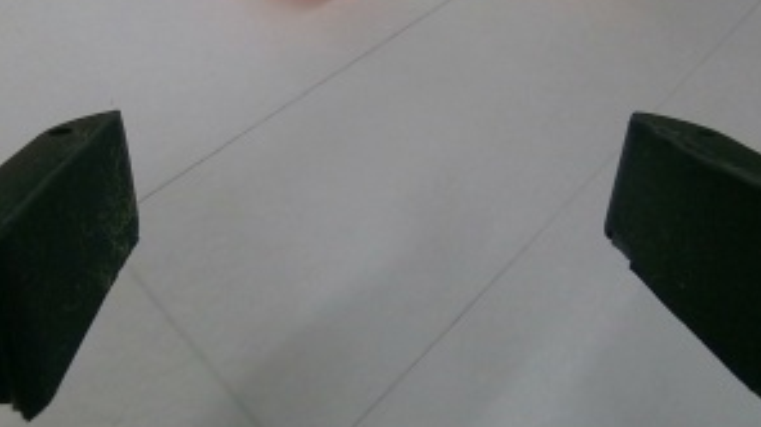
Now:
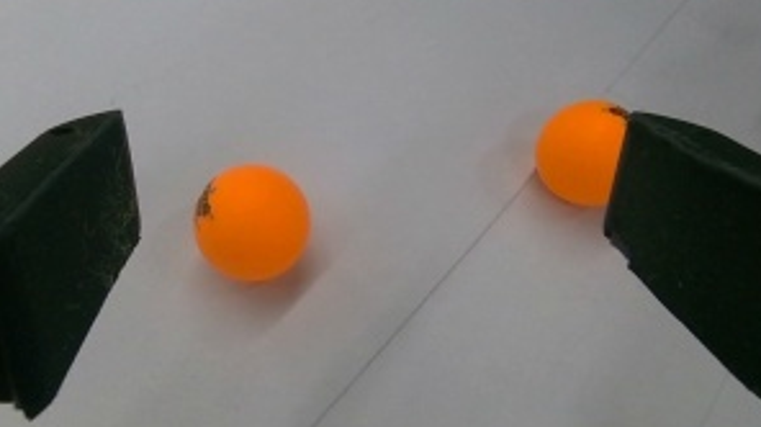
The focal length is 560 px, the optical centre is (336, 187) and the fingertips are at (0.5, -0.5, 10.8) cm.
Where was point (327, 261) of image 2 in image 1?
out of view
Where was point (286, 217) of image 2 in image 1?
out of view
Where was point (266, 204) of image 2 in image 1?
out of view
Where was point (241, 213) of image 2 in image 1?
out of view
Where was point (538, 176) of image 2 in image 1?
out of view
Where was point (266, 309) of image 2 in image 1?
[305, 5]
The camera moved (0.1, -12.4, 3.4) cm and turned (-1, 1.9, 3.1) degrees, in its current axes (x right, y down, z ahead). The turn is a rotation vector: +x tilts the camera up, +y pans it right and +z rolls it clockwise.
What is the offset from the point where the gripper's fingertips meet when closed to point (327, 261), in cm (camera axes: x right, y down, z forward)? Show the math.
Same point in image 1: out of view, so can't triangulate
Depth by eye ≈ 20.8 cm
Right of the camera = (x − centre x) × depth ÷ focal length = (327 − 336) × 20.8 ÷ 560 = -0.3 cm
Down from the camera = (y − centre y) × depth ÷ focal length = (261 − 187) × 20.8 ÷ 560 = 2.7 cm
Offset = (right, down, depth) − fingertips = (-0.3, 2.7, 20.8) − (0.5, -0.5, 10.8) = (-0.8, 3.2, 10.0) cm
Would the fingertips close on that exact spot? no
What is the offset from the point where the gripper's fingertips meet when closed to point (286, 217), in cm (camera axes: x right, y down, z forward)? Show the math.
Same point in image 1: out of view, so can't triangulate
Depth by eye ≈ 18.2 cm
Right of the camera = (x − centre x) × depth ÷ focal length = (286 − 336) × 18.2 ÷ 560 = -1.6 cm
Down from the camera = (y − centre y) × depth ÷ focal length = (217 − 187) × 18.2 ÷ 560 = 1.0 cm
Offset = (right, down, depth) − fingertips = (-1.6, 1.0, 18.2) − (0.5, -0.5, 10.8) = (-2.1, 1.5, 7.4) cm
Would the fingertips close on that exact spot? no
